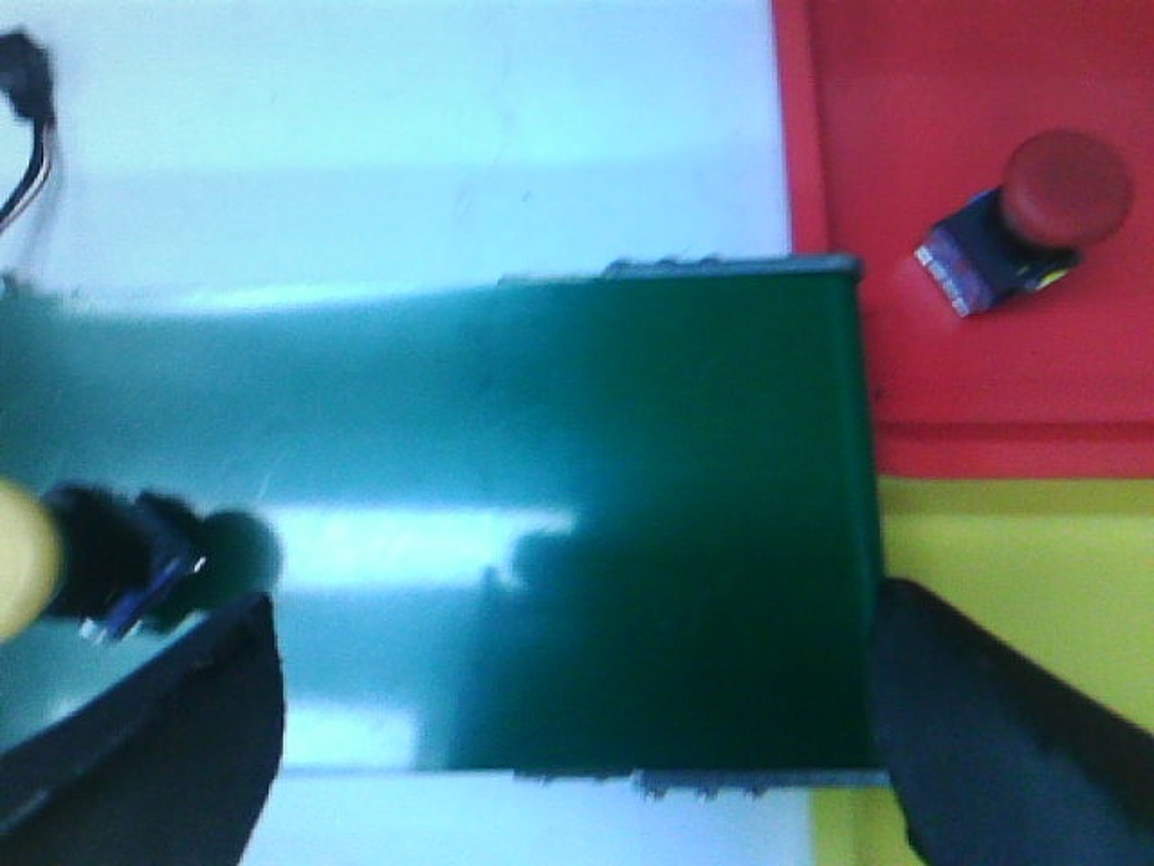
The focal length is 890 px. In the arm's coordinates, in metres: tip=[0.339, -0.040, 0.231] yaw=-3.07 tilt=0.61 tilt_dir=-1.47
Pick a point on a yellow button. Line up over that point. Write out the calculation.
Yellow button: at (29, 540)
Where the gripper would land: (603, 645)
Gap right in the picture ~ -0.130 m
Gap up in the picture ~ 0.026 m
Picture right, in the arm's axes = (cos(yaw), sin(yaw)) = (cos(-3.07), sin(-3.07)) = (-0.997, -0.072)
Picture up, in the arm's axes = (-sin(yaw), cos(yaw)) = (0.072, -0.997)
Move = gap right * picture right + gap up * picture up = -0.130 * (-0.997, -0.072) + 0.026 * (0.072, -0.997) = (0.131, -0.017) m
Target = tip + move = (0.339, -0.040) + (0.131, -0.017) = (0.470, -0.057) m
Length of the move = sqrt(0.131**2 + (-0.017)**2) = 0.132 m
Lined up already (within 0.02 m)? 0.132 >= 0.02, so no
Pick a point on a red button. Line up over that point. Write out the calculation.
Red button: at (1068, 184)
Where the gripper would land: (603, 645)
Gap right in the picture ~ 0.144 m
Gap up in the picture ~ 0.132 m
Picture right, in the arm's axes = (cos(yaw), sin(yaw)) = (cos(-3.07), sin(-3.07)) = (-0.997, -0.072)
Picture up, in the arm's axes = (-sin(yaw), cos(yaw)) = (0.072, -0.997)
Move = gap right * picture right + gap up * picture up = 0.144 * (-0.997, -0.072) + 0.132 * (0.072, -0.997) = (-0.134, -0.142) m
Target = tip + move = (0.339, -0.040) + (-0.134, -0.142) = (0.205, -0.182) m
Length of the move = sqrt((-0.134)**2 + (-0.142)**2) = 0.195 m
Lined up already (within 0.02 m)? 0.195 >= 0.02, so no
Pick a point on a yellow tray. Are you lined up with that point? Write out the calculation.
Yellow tray: at (1048, 560)
Where the gripper would land: (603, 645)
Gap right in the picture ~ 0.160 m
Gap up in the picture ~ 0.027 m
Picture right, in the arm's axes = (cos(yaw), sin(yaw)) = (cos(-3.07), sin(-3.07)) = (-0.997, -0.072)
Picture up, in the arm's axes = (-sin(yaw), cos(yaw)) = (0.072, -0.997)
Move = gap right * picture right + gap up * picture up = 0.160 * (-0.997, -0.072) + 0.027 * (0.072, -0.997) = (-0.158, -0.038) m
Target = tip + move = (0.339, -0.040) + (-0.158, -0.038) = (0.181, -0.078) m
Length of the move = sqrt((-0.158)**2 + (-0.038)**2) = 0.163 m
Lined up (within 0.02 m)? 0.163 >= 0.02, so no
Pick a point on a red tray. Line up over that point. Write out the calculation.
Red tray: at (911, 98)
Where the gripper would land: (603, 645)
Gap right in the picture ~ 0.128 m
Gap up in the picture ~ 0.208 m
Picture right, in the arm's axes = (cos(yaw), sin(yaw)) = (cos(-3.07), sin(-3.07)) = (-0.997, -0.072)
Picture up, in the arm's axes = (-sin(yaw), cos(yaw)) = (0.072, -0.997)
Move = gap right * picture right + gap up * picture up = 0.128 * (-0.997, -0.072) + 0.208 * (0.072, -0.997) = (-0.113, -0.217) m
Target = tip + move = (0.339, -0.040) + (-0.113, -0.217) = (0.226, -0.257) m
Length of the move = sqrt((-0.113)**2 + (-0.217)**2) = 0.245 m
Lined up already (within 0.02 m)? 0.245 >= 0.02, so no
